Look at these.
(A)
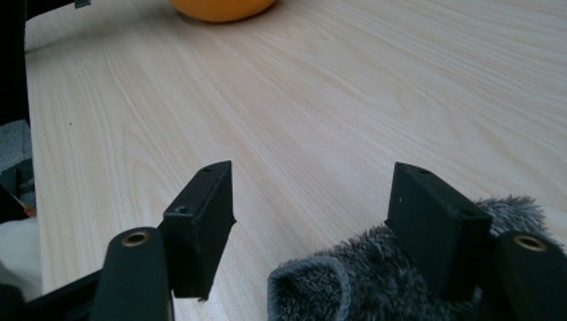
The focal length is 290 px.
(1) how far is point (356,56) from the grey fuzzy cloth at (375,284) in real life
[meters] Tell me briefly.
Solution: Roughly 0.186 m.
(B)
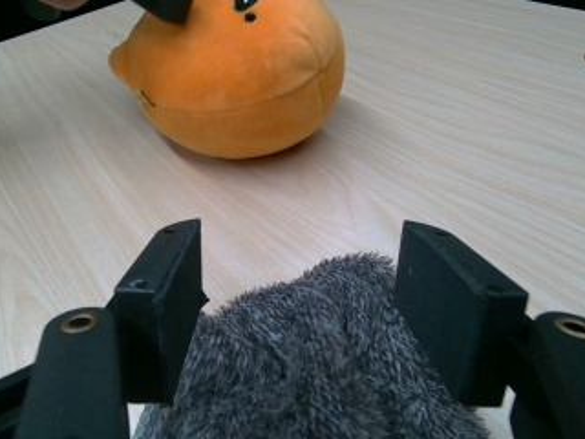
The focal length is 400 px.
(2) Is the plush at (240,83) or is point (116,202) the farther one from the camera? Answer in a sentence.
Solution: Point (116,202) is deeper.
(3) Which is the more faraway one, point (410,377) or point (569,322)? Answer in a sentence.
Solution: Point (410,377) is more distant.
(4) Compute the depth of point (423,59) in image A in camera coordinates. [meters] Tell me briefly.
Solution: Roughly 0.222 m.
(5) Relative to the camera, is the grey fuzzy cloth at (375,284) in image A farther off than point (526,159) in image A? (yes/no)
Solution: No.
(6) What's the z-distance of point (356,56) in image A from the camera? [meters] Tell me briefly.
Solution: Approximately 0.237 m.
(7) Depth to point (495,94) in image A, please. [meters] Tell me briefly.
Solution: Estimated at 0.188 m.
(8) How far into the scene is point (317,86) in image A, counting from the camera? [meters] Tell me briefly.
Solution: Depth: 0.221 m.
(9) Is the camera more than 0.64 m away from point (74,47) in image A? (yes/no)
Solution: No.
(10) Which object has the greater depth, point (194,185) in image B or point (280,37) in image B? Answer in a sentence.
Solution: My answer is point (194,185) in image B.
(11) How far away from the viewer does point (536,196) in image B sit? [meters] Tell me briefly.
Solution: Looks like 0.232 m.
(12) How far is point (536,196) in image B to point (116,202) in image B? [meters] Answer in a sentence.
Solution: It's about 0.251 m.
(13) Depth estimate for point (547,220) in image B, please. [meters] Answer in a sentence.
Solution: The camera is 0.219 m from point (547,220) in image B.
